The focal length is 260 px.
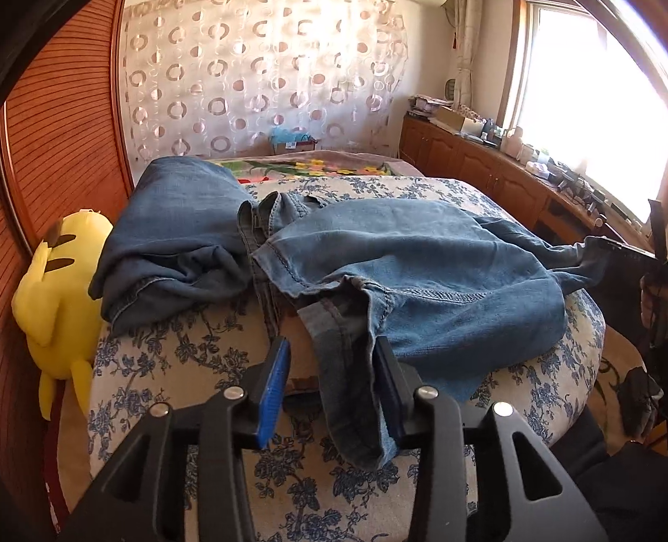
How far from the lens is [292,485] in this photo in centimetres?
11.7

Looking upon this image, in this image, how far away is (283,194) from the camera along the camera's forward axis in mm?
231

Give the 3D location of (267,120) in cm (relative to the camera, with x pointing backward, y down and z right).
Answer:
(-171.4, -117.6, -51.0)

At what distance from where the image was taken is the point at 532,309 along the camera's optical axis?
165 mm

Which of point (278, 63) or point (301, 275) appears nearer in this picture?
point (301, 275)

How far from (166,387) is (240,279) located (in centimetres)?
10.9

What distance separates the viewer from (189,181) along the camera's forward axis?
28.7 centimetres

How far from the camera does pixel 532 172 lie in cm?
108.6

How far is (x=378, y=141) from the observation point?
208.2cm

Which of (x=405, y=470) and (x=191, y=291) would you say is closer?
(x=405, y=470)

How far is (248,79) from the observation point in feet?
4.692

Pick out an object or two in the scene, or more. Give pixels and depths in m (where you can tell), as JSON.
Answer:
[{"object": "blue-flowered bedspread", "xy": [175, 359], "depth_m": 0.169}, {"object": "yellow plush toy", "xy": [53, 301]}, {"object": "slatted wooden wardrobe", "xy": [61, 125]}]

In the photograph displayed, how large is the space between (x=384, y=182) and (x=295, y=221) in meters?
0.315

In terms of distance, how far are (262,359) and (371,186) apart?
36.2 cm

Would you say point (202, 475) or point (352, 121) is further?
point (352, 121)

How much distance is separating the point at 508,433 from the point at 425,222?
243 millimetres

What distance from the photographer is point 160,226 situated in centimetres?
21.5

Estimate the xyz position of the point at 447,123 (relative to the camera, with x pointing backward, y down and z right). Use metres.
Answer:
(-1.595, -1.132, 0.866)
